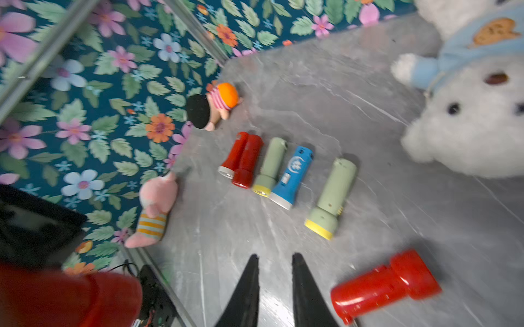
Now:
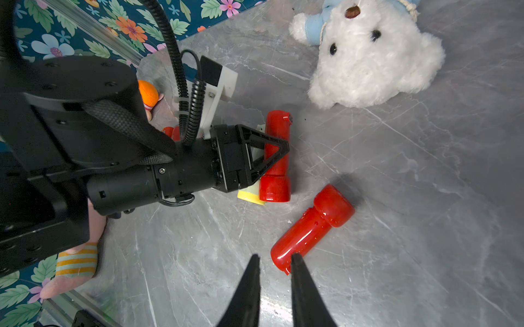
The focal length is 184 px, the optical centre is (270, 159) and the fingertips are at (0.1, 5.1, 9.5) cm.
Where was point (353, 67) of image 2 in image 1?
[480, 136]
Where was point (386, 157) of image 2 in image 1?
[493, 241]
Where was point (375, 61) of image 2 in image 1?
[512, 138]
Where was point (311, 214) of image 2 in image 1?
[386, 274]
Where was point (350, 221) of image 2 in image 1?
[432, 298]
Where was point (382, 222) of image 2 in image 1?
[473, 314]
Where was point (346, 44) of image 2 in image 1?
[476, 110]
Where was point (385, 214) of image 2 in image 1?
[480, 308]
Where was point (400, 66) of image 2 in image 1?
out of view
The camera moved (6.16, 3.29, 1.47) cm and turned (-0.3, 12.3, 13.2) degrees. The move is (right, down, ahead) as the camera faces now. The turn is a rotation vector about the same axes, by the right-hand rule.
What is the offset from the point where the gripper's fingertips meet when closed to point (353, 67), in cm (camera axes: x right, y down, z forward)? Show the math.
Match in image 1: (480, 136)
Lens distortion: small
Corrected for the turn = (480, 136) rotated by (0.3, -12.3, -13.2) degrees = (398, 104)
Parallax in x = 398 - 353 = 45 px
Pixels from centre = 398 - 270 = 128 px
Depth = (focal length * move right - pixels from centre * move ahead) / parallax = (184 * 6.16 - 128 * 1.47) / 45 = (1133.44 - 188.16) / 45 = 945.28 / 45 = 21.0 cm
Right of the camera: about 9.5 cm
Down from the camera: about -9.8 cm
Offset = (right, down, depth) - fingertips = (9.5, -9.8, 21.0) - (0.1, 5.1, 9.5) = (9.4, -14.9, 11.5) cm
Between the fingers? no
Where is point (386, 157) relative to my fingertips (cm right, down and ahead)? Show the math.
Match in image 1: (493, 241)
Lens distortion: small
Corrected for the turn = (493, 241) rotated by (0.3, -12.3, -13.2) degrees = (424, 185)
Parallax in x = 424 - 386 = 38 px
Pixels from centre = 424 - 270 = 154 px
Depth = (focal length * move right - pixels from centre * move ahead) / parallax = (184 * 6.16 - 154 * 1.47) / 38 = (1133.44 - 226.38) / 38 = 907.06 / 38 = 23.9 cm
Right of the camera = (x - centre x) * depth / focal length = (386 - 270) * 23.9 / 184 = 15.1 cm
Down from the camera = (y - centre y) * depth / focal length = (157 - 159) * 23.9 / 184 = -0.3 cm
Offset = (right, down, depth) - fingertips = (15.1, -0.3, 23.9) - (0.1, 5.1, 9.5) = (15.0, -5.4, 14.4) cm
Between the fingers? no
